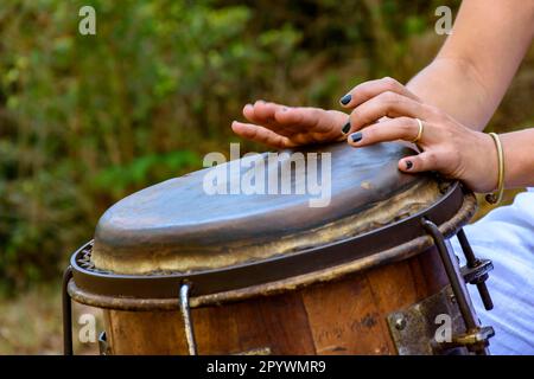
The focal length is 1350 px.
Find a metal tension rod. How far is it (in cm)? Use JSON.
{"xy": [461, 293], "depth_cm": 113.8}
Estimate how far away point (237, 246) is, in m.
1.118
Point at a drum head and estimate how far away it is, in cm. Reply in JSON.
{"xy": [258, 218], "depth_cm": 112.4}
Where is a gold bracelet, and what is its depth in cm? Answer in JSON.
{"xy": [501, 173], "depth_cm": 124.4}
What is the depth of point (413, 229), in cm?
112.5
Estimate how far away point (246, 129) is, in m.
1.389
